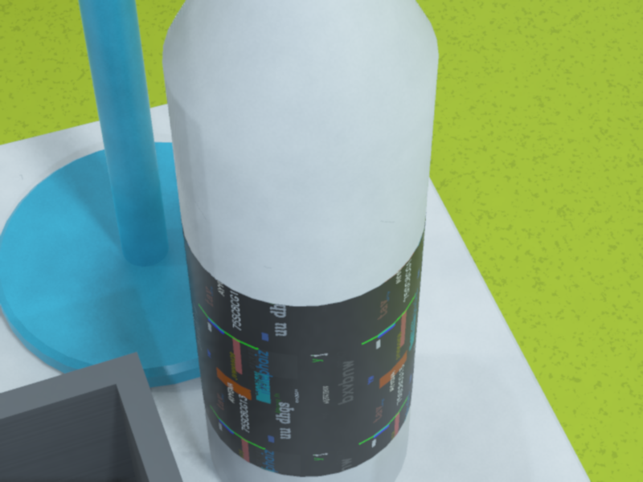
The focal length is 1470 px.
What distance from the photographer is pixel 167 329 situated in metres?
0.67

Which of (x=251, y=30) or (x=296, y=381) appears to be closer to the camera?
(x=251, y=30)

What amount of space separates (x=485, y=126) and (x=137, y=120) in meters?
1.48

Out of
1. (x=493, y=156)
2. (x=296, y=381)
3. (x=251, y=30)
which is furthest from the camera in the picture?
(x=493, y=156)

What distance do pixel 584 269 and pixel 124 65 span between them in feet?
4.53

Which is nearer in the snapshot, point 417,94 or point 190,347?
point 417,94

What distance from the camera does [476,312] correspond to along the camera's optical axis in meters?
0.69

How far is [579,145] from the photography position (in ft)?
6.69

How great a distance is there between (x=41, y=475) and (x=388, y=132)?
246mm

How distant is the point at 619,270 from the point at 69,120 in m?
0.79

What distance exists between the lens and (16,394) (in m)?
0.57

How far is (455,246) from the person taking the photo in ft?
2.35

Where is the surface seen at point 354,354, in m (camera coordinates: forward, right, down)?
(0.530, 0.012, 0.041)

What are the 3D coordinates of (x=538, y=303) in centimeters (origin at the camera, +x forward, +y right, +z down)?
(186.8, 27.7, 7.9)

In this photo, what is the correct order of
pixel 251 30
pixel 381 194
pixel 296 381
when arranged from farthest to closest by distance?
pixel 296 381
pixel 381 194
pixel 251 30

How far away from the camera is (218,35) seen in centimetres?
43.7

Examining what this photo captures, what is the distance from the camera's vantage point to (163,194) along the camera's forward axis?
0.72 metres

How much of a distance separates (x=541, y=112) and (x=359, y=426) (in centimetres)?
156.2

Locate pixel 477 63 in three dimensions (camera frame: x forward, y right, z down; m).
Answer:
(2.144, 0.227, -0.259)

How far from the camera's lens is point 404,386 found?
0.58 metres

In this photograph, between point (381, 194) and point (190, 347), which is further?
point (190, 347)

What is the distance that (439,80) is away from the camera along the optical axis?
2.12 meters

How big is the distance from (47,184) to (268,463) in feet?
0.70
